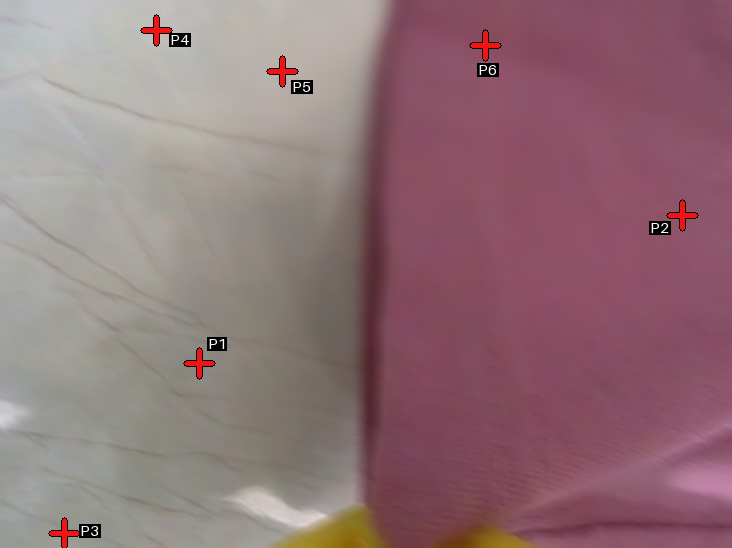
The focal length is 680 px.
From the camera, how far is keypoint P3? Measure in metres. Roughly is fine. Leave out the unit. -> 0.12
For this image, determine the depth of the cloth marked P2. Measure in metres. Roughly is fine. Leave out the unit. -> 0.14
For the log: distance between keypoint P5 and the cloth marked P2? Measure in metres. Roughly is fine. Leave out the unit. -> 0.08
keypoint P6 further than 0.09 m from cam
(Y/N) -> Y
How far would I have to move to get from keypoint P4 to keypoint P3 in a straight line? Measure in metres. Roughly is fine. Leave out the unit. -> 0.09
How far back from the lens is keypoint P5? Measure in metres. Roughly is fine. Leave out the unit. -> 0.12
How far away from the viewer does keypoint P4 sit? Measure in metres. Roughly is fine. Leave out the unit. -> 0.12
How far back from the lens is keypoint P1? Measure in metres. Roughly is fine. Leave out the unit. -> 0.13
